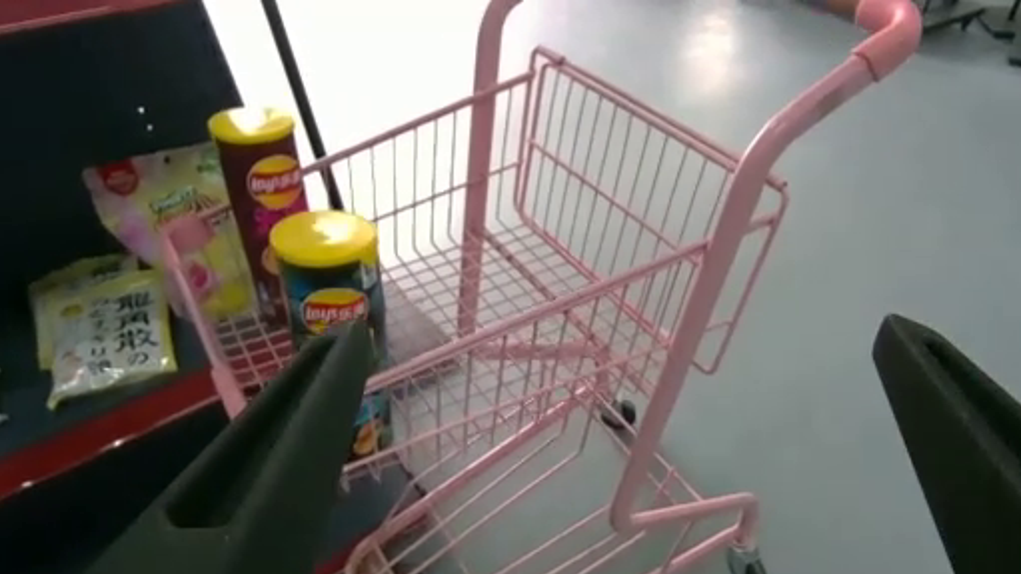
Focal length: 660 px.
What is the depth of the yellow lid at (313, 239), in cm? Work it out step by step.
Actual span: about 6.5 cm
Edge pixels: (270, 239), (376, 239)
Span in pixels = 376 - 270 = 106 px
Distance from the camera = focal length * actual span / span in pixels = 660 * 6.5 / 106 = 40.5 cm
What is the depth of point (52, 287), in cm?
81.7
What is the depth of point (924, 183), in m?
1.953
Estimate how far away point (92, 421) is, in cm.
70.9
